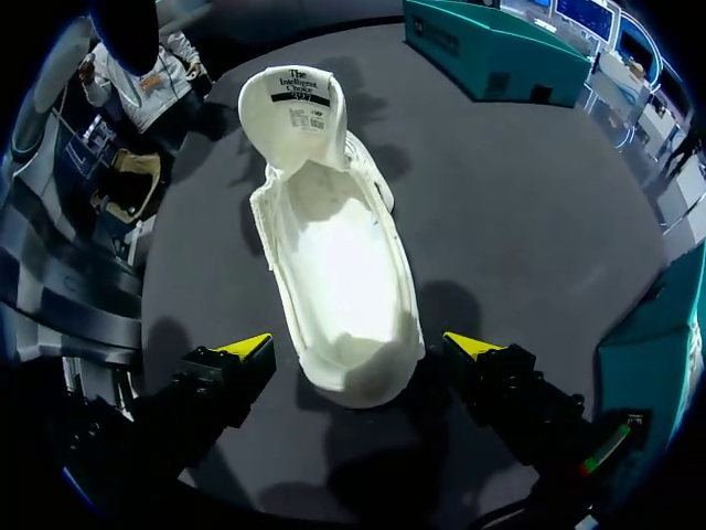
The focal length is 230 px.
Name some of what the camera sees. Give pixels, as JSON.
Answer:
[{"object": "shoe", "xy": [337, 271]}]

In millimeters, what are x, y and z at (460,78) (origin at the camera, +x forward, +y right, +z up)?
(299, 189, 316)

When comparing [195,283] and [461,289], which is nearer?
[461,289]

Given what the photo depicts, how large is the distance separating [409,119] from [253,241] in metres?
0.268

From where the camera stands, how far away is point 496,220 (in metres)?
0.215

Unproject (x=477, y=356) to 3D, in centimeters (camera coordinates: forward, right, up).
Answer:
(7.6, 4.7, -3.9)

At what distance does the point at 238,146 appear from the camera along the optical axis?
339 millimetres

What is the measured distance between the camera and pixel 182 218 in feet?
0.996

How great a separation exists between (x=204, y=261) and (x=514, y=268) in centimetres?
36.3

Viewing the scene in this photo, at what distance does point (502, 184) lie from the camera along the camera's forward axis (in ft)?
0.749

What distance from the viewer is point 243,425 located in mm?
181

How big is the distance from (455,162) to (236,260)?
28.7 centimetres

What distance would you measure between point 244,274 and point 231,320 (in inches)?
2.17

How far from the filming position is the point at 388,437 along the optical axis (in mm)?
161

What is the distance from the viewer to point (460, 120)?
275 millimetres

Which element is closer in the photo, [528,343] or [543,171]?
[528,343]

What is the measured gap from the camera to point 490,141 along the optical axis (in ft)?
0.834

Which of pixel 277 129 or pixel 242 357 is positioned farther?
pixel 277 129
